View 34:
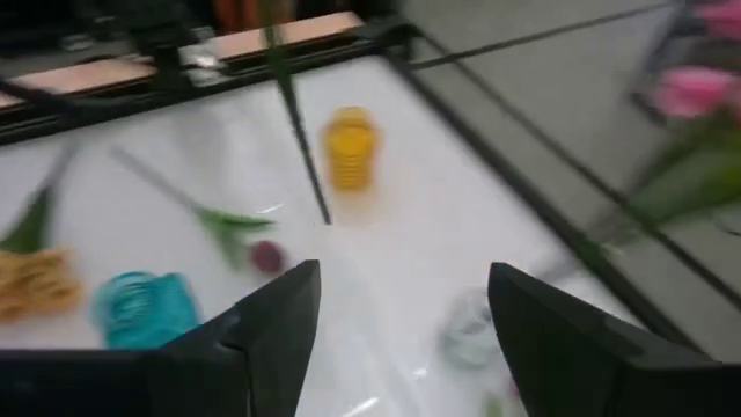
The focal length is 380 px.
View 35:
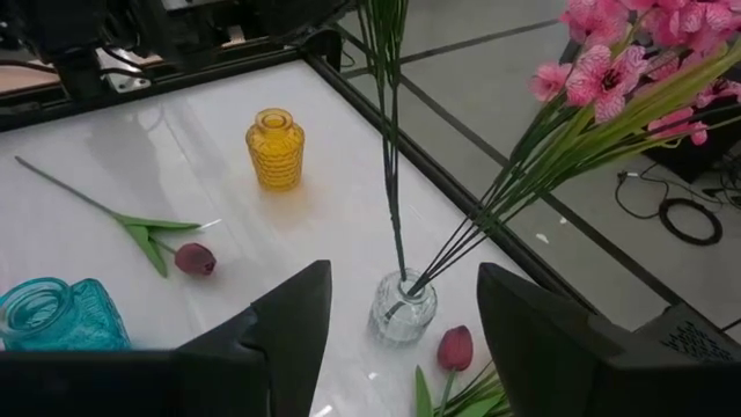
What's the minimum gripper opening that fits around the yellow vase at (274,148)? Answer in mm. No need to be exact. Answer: I'd estimate 67 mm.
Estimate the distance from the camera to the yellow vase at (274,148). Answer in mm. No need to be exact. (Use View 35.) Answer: About 459 mm.
